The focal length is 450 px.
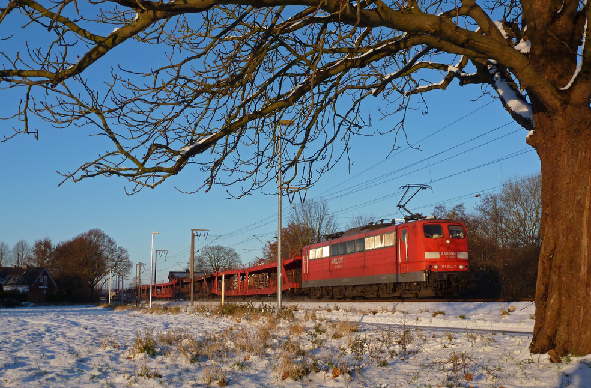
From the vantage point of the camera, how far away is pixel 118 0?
402 cm

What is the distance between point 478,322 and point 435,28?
870 cm

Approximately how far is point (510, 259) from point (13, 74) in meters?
28.1

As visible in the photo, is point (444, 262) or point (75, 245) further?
point (75, 245)

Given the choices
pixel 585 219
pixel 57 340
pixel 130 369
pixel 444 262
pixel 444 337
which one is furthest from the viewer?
pixel 444 262

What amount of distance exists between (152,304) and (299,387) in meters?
38.1

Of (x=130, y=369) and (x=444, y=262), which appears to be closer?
(x=130, y=369)

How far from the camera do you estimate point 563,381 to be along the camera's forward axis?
14.8 feet

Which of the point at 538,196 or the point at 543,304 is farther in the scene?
the point at 538,196

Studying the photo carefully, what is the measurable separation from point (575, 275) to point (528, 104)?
91.9 inches

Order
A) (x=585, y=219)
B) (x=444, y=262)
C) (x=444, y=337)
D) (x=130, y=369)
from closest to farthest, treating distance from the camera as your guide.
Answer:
(x=585, y=219) → (x=130, y=369) → (x=444, y=337) → (x=444, y=262)

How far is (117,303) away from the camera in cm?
4760

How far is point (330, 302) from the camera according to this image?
67.7ft

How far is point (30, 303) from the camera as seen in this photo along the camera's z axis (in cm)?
5058

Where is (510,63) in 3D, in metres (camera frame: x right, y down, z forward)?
(2.37, -1.43, 5.00)

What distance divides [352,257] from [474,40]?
673 inches

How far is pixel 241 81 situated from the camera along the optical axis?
6196 mm

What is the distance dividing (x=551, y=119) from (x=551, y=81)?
532 mm

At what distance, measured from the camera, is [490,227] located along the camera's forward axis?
38.4 meters

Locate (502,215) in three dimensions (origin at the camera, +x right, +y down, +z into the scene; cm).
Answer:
(1690, 179, 3704)

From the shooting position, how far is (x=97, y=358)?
22.7 ft

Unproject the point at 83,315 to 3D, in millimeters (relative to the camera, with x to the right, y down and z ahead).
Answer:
(-10187, 5837, 21783)

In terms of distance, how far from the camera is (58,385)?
5.40 metres
